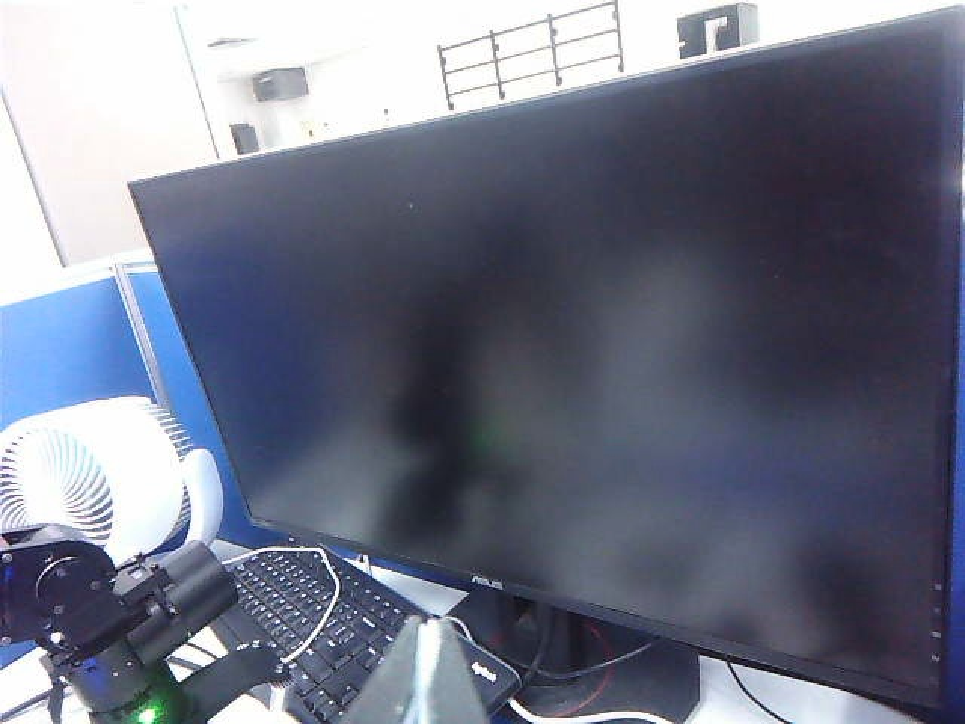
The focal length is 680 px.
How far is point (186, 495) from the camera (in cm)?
66.6
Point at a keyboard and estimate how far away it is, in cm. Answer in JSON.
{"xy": [287, 589], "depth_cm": 66.8}
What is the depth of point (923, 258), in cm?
27.5
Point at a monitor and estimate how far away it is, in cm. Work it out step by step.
Location: (600, 350)
Opposite edges: (546, 97), (655, 632)
Apparent span = sqrt((655 - 546)^2 + (632 - 97)^2) = 546 px
Real span ≈ 31.6 cm
Depth = focal length * real span / apparent span = 680 * 31.6 / 546 = 39.4 cm
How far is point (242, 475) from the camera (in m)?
0.59
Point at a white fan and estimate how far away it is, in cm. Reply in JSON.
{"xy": [109, 468], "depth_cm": 59.0}
